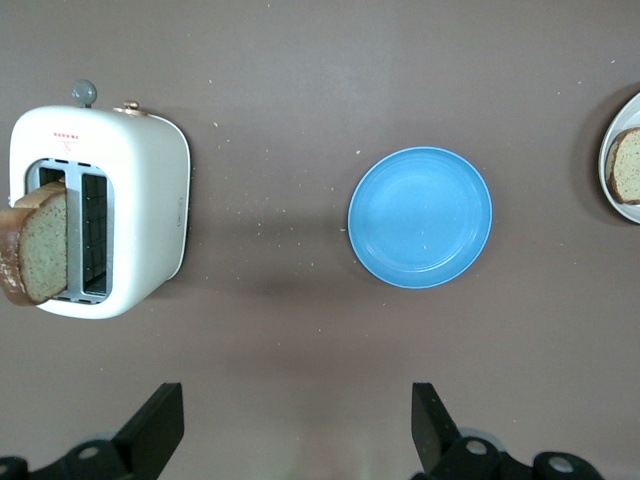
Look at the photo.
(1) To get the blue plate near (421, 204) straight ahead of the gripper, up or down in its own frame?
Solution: Up.
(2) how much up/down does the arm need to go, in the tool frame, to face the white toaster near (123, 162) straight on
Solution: 12.4 cm up.
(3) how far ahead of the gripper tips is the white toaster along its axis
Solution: Approx. 22.7 cm.
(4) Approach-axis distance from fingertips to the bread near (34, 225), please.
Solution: Approx. 18.7 cm.
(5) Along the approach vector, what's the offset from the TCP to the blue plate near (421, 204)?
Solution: Approx. 38.9 cm.
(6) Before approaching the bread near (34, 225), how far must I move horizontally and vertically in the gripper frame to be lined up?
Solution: 25.0 cm left, 6.3 cm up.
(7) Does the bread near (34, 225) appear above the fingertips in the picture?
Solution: Yes.
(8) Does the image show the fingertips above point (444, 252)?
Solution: No.
